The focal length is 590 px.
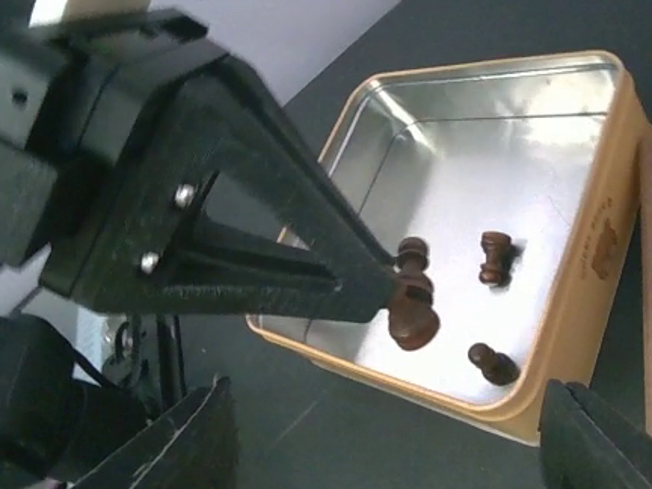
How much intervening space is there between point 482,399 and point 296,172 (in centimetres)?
18.8

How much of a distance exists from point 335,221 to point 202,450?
85 millimetres

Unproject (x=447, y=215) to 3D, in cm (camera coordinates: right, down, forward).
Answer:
(7.5, -1.8, 35.9)

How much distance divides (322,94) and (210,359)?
0.248 meters

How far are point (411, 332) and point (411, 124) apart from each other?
0.260 m

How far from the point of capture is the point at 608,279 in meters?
0.264

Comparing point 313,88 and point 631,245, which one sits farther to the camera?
point 313,88

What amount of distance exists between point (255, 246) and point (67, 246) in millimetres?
56

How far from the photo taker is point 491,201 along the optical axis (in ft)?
1.123

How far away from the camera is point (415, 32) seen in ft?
1.574

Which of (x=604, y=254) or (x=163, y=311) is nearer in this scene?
(x=163, y=311)

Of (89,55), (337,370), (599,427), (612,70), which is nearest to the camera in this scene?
(599,427)

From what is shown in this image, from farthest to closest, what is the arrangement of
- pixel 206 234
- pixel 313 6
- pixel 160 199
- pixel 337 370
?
pixel 313 6, pixel 337 370, pixel 206 234, pixel 160 199

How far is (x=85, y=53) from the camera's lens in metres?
0.119

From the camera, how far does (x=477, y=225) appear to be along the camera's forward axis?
1.118 ft

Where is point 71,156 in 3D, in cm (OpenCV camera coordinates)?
(-5.2, -1.8, 12.3)

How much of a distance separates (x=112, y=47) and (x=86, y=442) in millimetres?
320

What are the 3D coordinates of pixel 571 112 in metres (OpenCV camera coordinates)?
(0.135, -0.072, 0.311)

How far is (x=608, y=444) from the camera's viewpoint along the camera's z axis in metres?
0.068

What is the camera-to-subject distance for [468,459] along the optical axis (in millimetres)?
282

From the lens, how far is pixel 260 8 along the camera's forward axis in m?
0.569

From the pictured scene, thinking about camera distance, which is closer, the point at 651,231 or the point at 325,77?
the point at 651,231

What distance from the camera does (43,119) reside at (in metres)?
0.116
